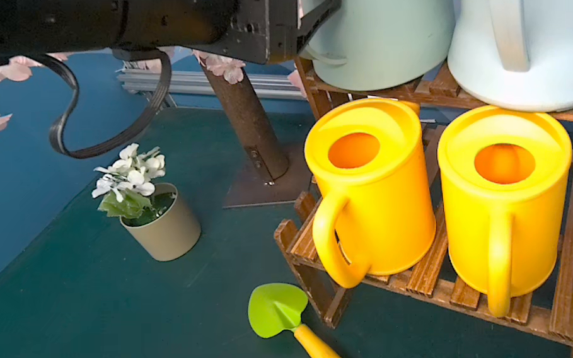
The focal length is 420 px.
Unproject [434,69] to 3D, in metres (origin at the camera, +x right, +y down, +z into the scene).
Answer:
(0.132, -0.092, 0.360)

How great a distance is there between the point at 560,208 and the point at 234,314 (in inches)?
17.80

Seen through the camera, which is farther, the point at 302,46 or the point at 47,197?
the point at 47,197

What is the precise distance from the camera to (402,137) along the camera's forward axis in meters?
0.319

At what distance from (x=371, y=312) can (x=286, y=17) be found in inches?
15.23

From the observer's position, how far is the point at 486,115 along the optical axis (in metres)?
0.297

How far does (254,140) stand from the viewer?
2.288ft

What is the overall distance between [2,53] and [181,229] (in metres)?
0.513

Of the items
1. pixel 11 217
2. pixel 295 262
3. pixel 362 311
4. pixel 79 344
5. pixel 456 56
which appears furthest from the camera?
pixel 11 217

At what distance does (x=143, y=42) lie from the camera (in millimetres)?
229

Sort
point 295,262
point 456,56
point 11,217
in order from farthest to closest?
point 11,217, point 295,262, point 456,56

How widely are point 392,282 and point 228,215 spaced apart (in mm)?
426

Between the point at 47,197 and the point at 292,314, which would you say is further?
the point at 47,197

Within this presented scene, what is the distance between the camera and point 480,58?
0.290 metres

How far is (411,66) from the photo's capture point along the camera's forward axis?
0.329 metres

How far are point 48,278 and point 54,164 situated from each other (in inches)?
8.20

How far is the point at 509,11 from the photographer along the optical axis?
0.222 metres

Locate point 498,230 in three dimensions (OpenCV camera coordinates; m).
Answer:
(0.137, 0.031, 0.250)

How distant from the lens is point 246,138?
2.290 feet

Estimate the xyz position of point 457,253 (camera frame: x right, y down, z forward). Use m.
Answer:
(0.137, 0.056, 0.317)

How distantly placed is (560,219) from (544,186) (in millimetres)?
50

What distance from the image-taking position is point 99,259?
30.72 inches

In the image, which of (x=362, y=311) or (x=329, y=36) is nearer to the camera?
(x=329, y=36)
